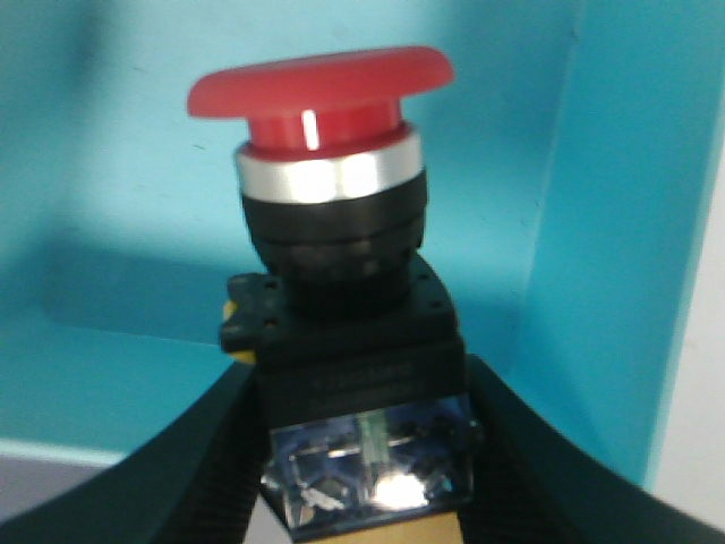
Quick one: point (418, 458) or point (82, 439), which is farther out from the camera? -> point (82, 439)
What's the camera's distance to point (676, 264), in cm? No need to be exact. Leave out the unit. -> 17
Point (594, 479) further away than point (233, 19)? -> No.
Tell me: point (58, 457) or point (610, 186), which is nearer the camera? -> point (58, 457)
